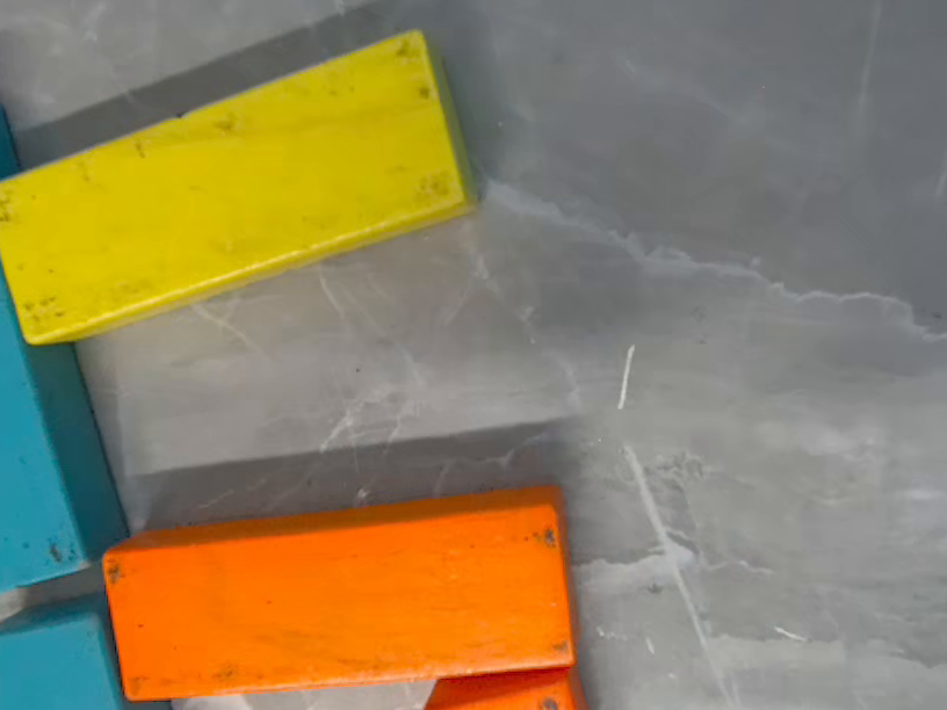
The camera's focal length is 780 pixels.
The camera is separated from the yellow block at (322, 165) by 14.0 cm.
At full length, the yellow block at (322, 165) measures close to 9.0 cm.
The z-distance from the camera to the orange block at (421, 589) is 14.5 cm.
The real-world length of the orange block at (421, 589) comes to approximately 9.0 cm.
